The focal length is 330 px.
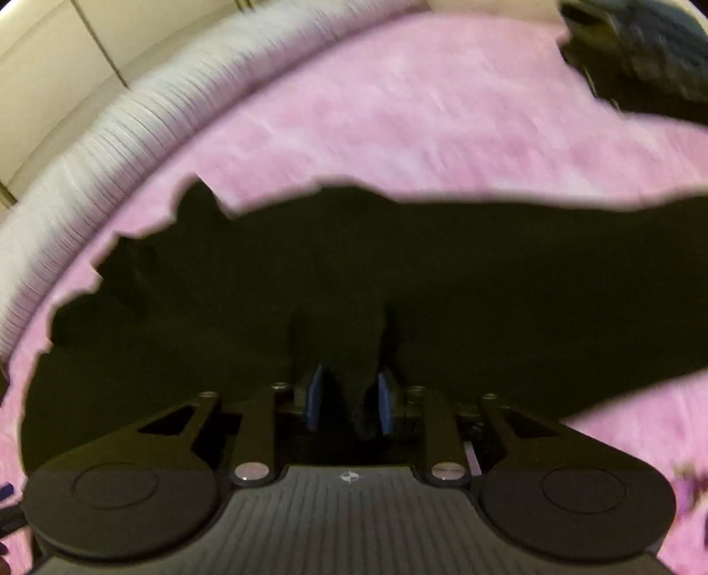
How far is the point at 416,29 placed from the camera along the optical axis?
0.56 metres

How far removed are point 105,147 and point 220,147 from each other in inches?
10.26

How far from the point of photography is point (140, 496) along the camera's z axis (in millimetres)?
43

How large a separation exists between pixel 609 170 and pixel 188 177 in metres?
0.54

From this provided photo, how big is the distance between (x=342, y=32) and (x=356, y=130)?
451 mm

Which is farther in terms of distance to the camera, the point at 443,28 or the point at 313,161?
the point at 443,28

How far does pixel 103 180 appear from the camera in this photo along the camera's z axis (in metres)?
0.42

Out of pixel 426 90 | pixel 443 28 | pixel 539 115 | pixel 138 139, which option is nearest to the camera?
pixel 539 115

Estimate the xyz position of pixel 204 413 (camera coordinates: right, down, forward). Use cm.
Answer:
(-4.0, 2.9, 7.8)

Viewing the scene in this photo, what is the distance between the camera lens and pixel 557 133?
256 mm

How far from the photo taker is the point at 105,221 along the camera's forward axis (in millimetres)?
451

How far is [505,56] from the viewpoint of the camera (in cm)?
38.3

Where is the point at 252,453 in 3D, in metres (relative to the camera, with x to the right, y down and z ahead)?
(-0.022, 0.032, 0.063)

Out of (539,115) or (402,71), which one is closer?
(539,115)

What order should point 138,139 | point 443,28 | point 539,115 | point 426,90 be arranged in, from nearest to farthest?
point 539,115, point 426,90, point 138,139, point 443,28

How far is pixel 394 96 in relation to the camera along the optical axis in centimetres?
37.8

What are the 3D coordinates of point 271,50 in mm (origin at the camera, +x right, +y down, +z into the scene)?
(-166, -499, 490)

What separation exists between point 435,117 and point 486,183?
0.446ft

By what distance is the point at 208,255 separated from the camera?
0.25 metres

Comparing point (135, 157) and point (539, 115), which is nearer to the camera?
point (539, 115)

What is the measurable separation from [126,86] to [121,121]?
3.946ft

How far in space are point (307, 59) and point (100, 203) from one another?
1.645ft

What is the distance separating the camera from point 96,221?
17.21 inches
